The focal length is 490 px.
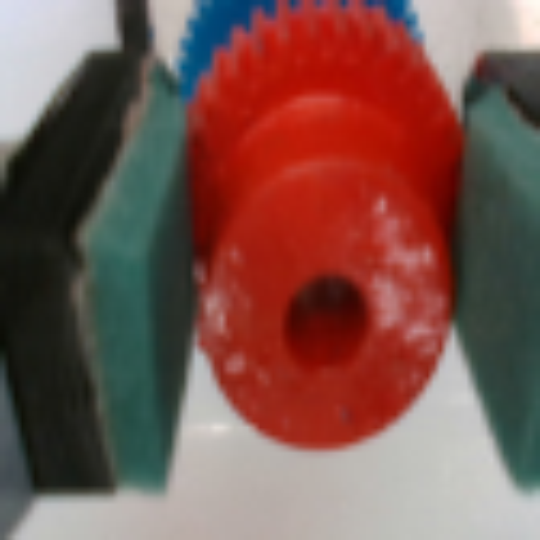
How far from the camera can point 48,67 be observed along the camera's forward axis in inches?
9.30

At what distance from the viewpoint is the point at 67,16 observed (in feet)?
0.75

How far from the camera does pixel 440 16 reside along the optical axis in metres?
0.22

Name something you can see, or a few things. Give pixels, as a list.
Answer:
- red gear (318, 253)
